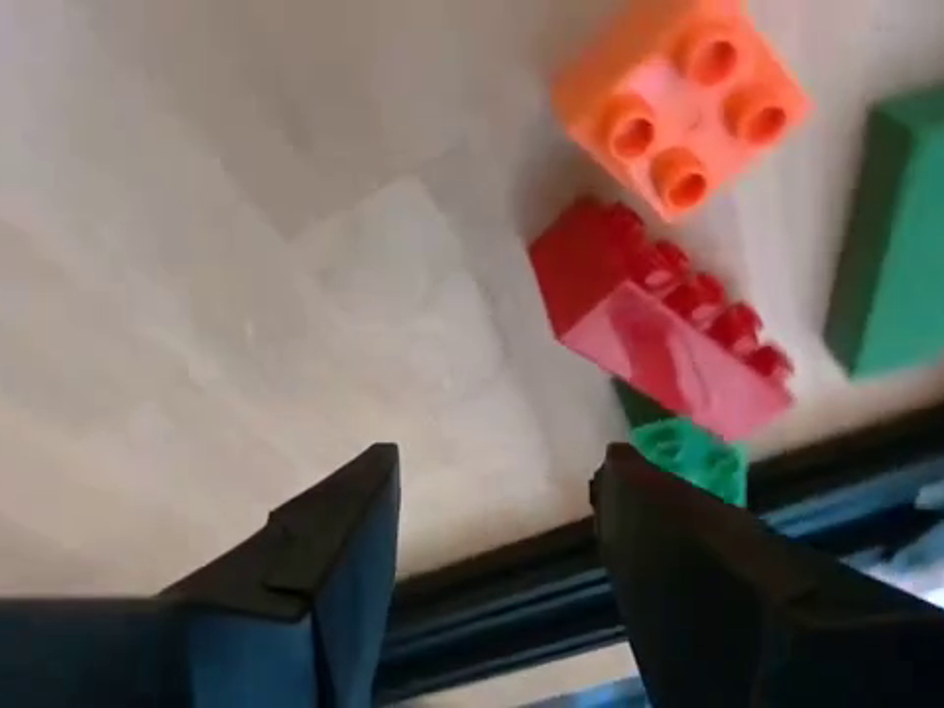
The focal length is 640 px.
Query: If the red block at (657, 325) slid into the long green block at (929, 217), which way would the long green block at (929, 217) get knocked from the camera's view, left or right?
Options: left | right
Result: right
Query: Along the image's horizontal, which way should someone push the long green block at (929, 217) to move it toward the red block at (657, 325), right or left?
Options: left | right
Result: left
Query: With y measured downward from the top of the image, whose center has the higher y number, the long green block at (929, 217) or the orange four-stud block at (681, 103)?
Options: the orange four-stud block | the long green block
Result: the long green block
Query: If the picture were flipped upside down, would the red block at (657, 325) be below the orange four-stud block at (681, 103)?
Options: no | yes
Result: no
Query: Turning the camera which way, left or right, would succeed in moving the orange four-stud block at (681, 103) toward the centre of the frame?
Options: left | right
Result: right
